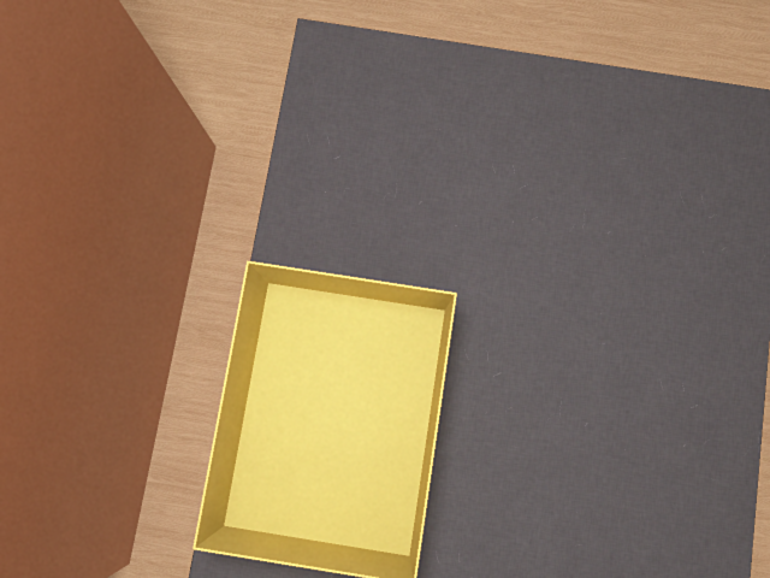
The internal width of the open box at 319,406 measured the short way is 283 millimetres.
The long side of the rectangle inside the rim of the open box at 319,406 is 376 millimetres.
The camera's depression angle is 81°.
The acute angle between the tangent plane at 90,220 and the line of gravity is 0°.
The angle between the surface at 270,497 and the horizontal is 0°.
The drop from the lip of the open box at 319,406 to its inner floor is 169 millimetres.
